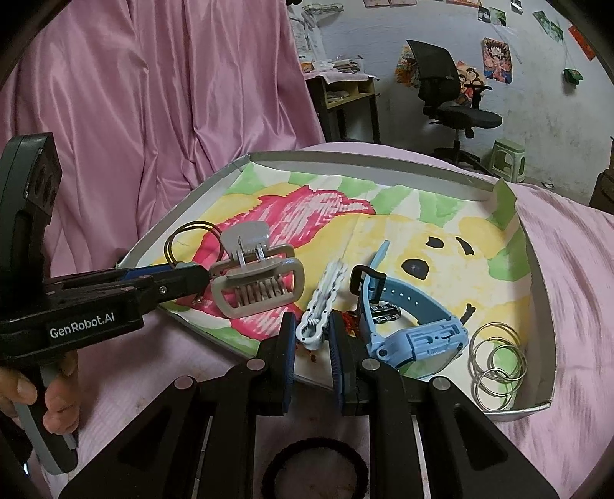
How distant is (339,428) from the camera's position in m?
0.10

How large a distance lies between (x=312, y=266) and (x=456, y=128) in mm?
1540

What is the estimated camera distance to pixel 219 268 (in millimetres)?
146

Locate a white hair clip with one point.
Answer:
[324,294]

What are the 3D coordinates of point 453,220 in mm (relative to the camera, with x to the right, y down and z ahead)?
(150, -39, 210)

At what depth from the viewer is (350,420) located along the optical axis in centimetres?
10.4

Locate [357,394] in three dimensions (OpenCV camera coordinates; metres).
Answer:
(0.016, 0.044, 0.067)

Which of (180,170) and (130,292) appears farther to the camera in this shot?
(180,170)

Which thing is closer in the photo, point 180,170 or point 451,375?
point 451,375

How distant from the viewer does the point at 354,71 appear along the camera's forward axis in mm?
1197

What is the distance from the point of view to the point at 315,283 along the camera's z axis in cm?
17.5

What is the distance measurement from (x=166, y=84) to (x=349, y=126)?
161.6 centimetres

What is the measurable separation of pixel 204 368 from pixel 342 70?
163.2 centimetres

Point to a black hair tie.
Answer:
[312,465]

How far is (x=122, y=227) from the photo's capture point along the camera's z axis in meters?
0.33

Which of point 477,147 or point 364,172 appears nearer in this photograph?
point 364,172

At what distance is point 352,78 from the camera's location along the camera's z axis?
2.947ft

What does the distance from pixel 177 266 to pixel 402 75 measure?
1992 millimetres

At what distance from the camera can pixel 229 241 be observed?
14.8cm

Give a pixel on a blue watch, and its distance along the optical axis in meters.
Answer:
(415,329), 0.095 meters
